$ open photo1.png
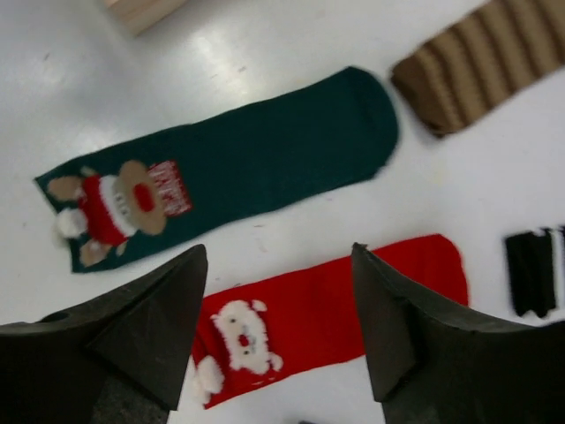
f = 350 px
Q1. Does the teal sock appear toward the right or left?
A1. Left.

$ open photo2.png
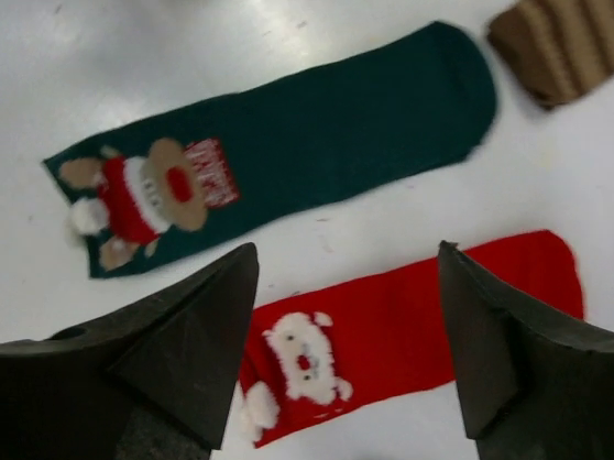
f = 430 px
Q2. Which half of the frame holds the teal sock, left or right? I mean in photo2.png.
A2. Left.

